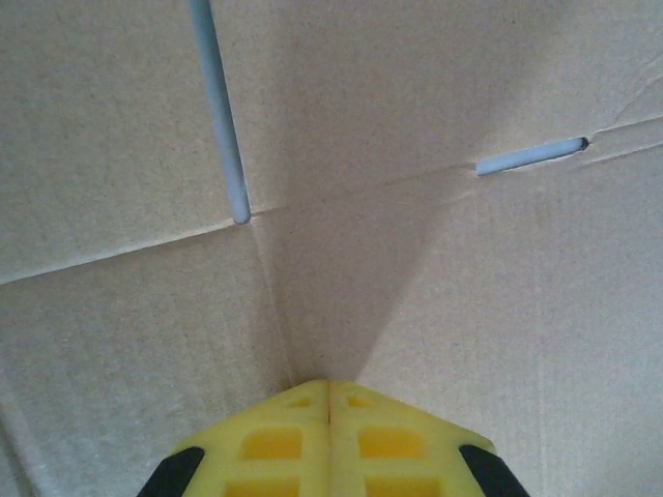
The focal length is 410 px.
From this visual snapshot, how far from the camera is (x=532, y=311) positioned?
11.5 centimetres

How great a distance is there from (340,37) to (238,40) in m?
0.020

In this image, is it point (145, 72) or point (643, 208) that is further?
point (643, 208)

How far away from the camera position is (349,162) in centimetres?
8.6

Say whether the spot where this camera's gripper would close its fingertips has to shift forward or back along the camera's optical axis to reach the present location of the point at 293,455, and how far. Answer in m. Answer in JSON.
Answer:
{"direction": "back", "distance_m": 0.022}

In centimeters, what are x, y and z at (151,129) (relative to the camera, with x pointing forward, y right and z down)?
(7.1, -3.0, -2.1)

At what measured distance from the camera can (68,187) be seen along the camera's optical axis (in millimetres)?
68

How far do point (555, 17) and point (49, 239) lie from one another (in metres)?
0.122

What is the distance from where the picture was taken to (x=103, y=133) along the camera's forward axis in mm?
68

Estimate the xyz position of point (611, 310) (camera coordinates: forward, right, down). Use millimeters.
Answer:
(129, 92, 19)

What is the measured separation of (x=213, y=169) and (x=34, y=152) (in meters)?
0.028

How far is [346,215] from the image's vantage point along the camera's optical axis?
0.288ft

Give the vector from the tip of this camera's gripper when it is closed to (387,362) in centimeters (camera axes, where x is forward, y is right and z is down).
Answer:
(0.6, 1.4, -0.8)

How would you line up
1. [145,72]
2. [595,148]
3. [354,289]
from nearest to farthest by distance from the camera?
[145,72], [354,289], [595,148]

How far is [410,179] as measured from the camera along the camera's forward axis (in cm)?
9.2

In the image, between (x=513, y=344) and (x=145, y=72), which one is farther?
(x=513, y=344)

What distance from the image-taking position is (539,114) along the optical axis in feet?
0.339

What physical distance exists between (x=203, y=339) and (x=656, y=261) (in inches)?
5.68

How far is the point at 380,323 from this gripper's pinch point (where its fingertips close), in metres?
0.022

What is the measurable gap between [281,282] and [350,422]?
0.101 feet

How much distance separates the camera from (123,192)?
71 millimetres

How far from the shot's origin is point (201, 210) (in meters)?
0.076

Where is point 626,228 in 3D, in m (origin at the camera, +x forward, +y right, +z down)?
(0.125, 0.093, -0.007)

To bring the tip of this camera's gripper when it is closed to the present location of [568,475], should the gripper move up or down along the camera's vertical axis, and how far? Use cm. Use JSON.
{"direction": "down", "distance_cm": 4.1}

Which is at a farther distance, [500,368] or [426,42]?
[500,368]

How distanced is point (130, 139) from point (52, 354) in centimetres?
4.0

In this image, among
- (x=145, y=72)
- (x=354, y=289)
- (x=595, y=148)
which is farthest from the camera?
(x=595, y=148)
